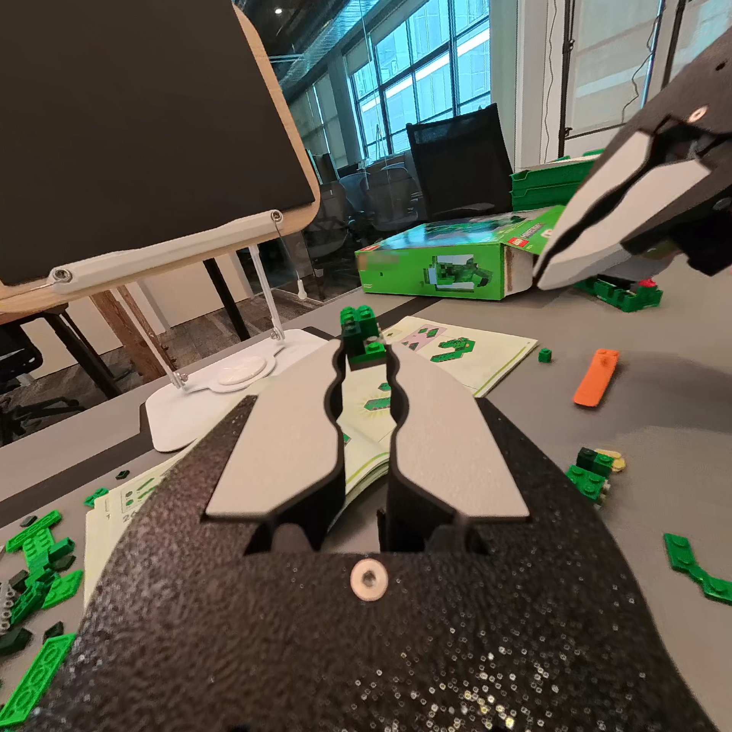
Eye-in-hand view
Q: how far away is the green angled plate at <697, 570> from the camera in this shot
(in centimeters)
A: 13.2
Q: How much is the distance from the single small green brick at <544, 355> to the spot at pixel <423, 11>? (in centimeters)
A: 594.4
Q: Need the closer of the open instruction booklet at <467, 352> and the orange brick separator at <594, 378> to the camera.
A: orange brick separator
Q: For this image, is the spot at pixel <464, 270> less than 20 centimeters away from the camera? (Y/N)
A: N.
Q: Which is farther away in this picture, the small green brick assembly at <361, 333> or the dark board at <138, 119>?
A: dark board
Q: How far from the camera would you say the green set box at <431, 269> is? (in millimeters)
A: 457
